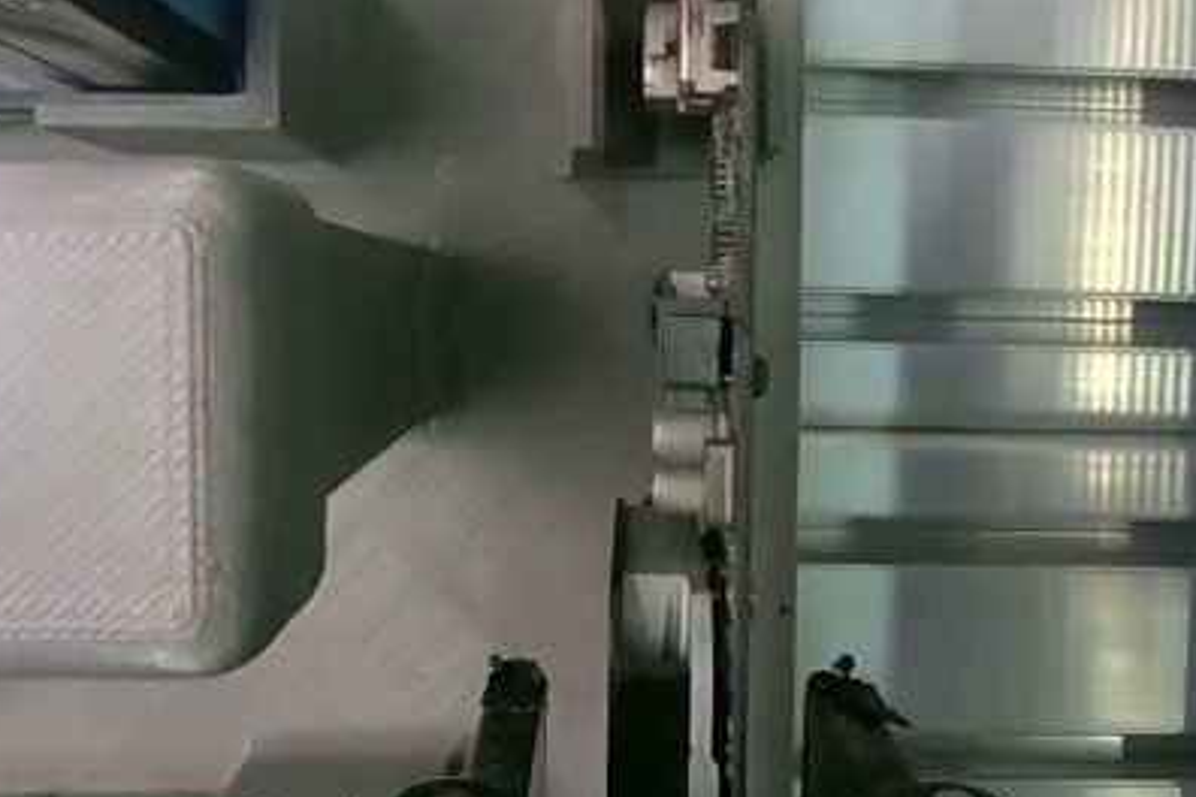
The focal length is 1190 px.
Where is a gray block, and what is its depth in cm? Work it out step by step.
Location: (28, 403)
Edges: (96, 158), (96, 674)
Size in the image = 674 − 158 = 516 px
Real size ≈ 2.7 cm
Depth = focal length × real size / size in the image = 1190 × 2.7 / 516 = 6.2 cm
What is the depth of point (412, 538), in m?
0.20
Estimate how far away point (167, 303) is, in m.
0.06
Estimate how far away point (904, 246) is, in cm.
21.1
